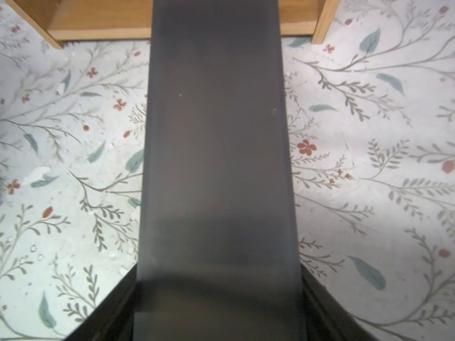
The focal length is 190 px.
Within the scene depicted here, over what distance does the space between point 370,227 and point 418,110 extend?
0.107m

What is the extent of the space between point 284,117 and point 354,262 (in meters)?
0.121

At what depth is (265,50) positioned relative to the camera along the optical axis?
0.098 metres

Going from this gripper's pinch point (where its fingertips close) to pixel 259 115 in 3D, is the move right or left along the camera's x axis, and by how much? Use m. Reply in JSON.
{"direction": "right", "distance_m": 0.019}

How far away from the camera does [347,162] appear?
0.165m

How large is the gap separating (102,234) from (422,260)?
250 millimetres

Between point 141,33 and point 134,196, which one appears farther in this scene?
point 141,33

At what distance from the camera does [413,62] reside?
0.605 feet

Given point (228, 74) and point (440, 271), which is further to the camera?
point (440, 271)

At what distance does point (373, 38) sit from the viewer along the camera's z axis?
0.195 metres

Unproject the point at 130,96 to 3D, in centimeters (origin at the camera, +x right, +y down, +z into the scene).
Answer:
(-10.8, -7.6, 20.6)

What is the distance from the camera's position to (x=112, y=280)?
156 millimetres

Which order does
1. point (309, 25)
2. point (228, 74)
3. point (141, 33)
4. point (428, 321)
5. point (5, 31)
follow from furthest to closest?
point (5, 31) → point (141, 33) → point (309, 25) → point (428, 321) → point (228, 74)

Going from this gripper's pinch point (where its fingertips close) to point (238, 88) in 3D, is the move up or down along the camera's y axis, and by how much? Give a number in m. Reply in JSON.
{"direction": "up", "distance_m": 0.087}

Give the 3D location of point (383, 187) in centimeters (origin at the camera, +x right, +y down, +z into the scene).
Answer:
(12.3, 1.3, 15.7)

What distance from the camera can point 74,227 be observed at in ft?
0.562

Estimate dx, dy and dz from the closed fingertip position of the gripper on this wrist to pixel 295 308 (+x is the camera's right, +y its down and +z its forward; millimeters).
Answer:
(30, 0, -21)

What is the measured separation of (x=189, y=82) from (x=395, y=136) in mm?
176

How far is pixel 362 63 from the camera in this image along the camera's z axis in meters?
0.189

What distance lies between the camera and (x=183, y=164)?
0.087 metres

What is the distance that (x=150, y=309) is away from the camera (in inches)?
2.96

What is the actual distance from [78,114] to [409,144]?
1.060ft

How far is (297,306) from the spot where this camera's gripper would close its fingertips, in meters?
0.037

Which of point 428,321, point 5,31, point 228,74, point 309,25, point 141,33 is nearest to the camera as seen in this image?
point 228,74

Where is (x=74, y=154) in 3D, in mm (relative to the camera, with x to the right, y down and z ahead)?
(-162, -16, 193)

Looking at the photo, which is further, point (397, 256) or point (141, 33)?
point (141, 33)

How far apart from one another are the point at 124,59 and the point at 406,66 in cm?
29.3
